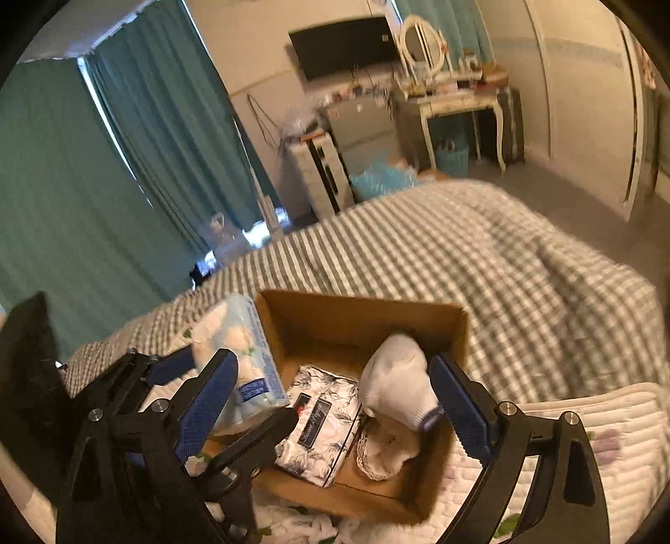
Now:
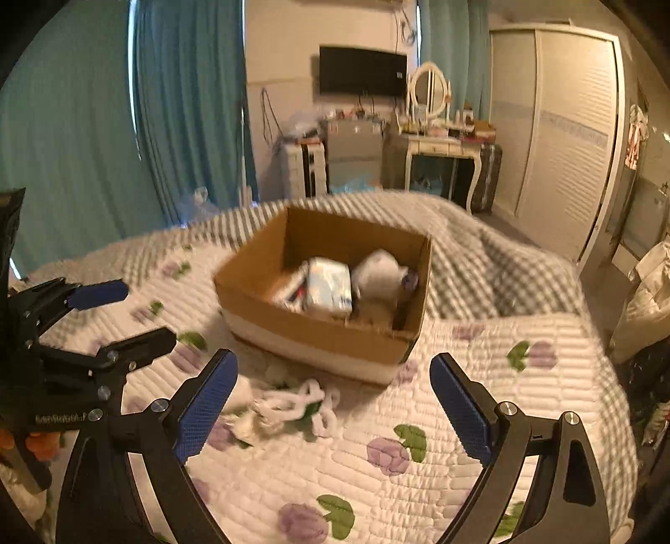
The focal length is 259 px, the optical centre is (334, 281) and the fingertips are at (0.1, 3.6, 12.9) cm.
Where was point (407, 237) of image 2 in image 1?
[432, 310]
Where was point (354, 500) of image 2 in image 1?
out of view
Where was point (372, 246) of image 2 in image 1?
[386, 324]
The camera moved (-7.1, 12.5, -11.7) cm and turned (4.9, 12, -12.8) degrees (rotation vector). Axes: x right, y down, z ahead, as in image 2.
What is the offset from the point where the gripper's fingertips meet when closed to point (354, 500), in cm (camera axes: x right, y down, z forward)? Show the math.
Match in image 1: out of view, so can't triangulate
Depth ≈ 17.2 cm
Right of the camera ≈ 1.8 cm
Down from the camera ≈ 20.1 cm
Offset = (right, down, depth) - fingertips = (1.8, 20.1, 17.2) - (0.1, 3.6, 12.9) = (1.7, 16.5, 4.3) cm
Between the fingers? no
